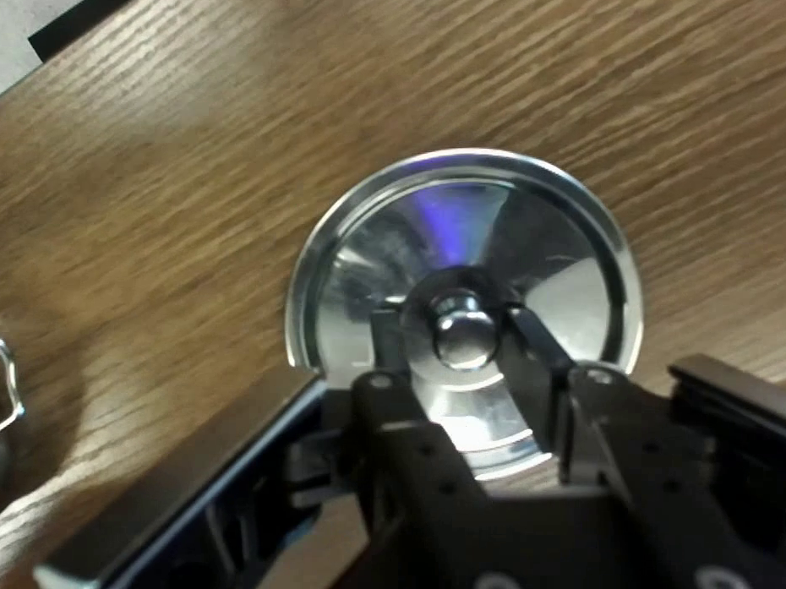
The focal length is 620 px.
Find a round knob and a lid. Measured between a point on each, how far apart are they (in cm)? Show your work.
Round knob: at (464, 325), depth ≈ 15.8 cm
Lid: at (483, 209), depth ≈ 15.8 cm
Difference in the image plane ≈ 3.0 cm
Depth difference = 15.8 − 15.8 = 0.0 cm
Straight-line distance = √(difference in the image plane² + depth difference²) = √(3.0² + 0.0²) = 3.0 cm
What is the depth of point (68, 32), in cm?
80.9
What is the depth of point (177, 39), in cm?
15.3
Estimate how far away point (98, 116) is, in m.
0.160
